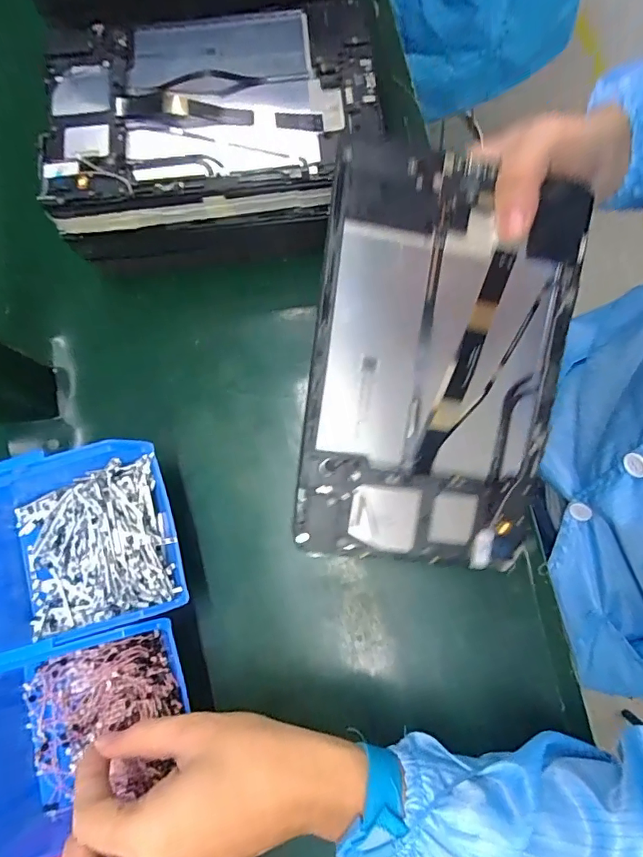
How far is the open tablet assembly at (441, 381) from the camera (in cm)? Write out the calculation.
Endpoints: (467, 158), (409, 560)
Physical size ≈ 24.7 cm
Size in the image = √((467 − 409)² + (560 − 158)²) = 406 px
Focal length ≈ 470 px
Depth = focal length × physical size / size in the image = 470 × 24.7 / 406 = 28.6 cm
